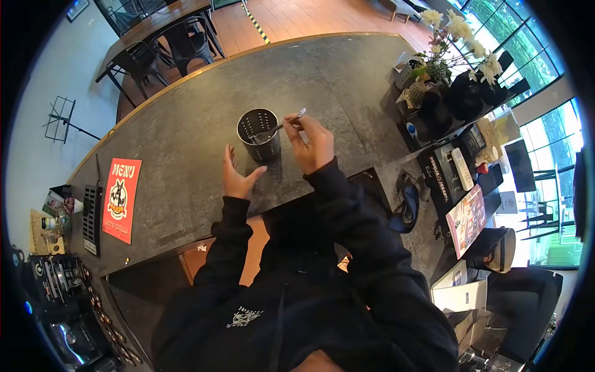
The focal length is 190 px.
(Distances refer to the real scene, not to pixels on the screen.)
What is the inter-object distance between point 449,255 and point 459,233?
0.16 m

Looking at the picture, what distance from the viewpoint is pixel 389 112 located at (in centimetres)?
54.8

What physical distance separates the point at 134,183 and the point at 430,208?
100.2 centimetres

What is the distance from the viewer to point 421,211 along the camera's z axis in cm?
47.7

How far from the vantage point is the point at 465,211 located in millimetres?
401

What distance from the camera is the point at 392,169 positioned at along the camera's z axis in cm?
52.3

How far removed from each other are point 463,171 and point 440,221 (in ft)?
0.61

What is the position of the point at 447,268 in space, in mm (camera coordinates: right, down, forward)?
(538, 269, 483)

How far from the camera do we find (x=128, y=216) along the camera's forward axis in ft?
1.52

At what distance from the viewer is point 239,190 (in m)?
0.39

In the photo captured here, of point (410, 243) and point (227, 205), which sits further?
point (410, 243)

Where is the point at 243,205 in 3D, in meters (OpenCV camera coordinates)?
(-0.118, 0.027, 0.403)

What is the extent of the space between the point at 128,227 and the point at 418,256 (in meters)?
0.98

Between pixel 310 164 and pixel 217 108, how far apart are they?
1.394 feet

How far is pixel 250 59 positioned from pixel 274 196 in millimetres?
512

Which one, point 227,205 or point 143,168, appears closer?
point 227,205

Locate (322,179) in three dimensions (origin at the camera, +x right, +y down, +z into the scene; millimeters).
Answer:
(42, -24, 317)

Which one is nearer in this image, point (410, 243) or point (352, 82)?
point (410, 243)

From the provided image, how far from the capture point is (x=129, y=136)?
486 millimetres

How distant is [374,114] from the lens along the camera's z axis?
54.2 cm

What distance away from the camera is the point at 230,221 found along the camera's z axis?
0.38m
